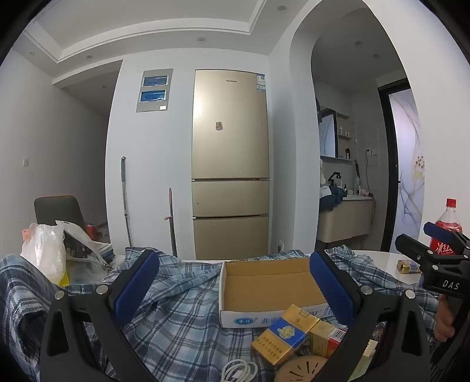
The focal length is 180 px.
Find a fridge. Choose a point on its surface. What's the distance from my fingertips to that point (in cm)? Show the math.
Where the fingertips would meet: at (234, 245), depth: about 13.1 cm
Fridge: at (231, 154), depth: about 116.4 cm
Ahead = object depth - fingertip depth = 116.4 - 13.1 = 103.3 cm
Right of the fingertips: about -2.7 cm
Down from the fingertips: about -32.2 cm
Total distance = sqrt(ahead^2 + right^2 + down^2) = sqrt(103.3^2 + (-2.7)^2 + (-32.2)^2) = 108.2 cm
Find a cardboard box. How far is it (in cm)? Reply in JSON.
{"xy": [255, 291], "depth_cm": 34.5}
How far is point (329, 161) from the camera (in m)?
1.871
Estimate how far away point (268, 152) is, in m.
1.209
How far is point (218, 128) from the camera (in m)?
1.129
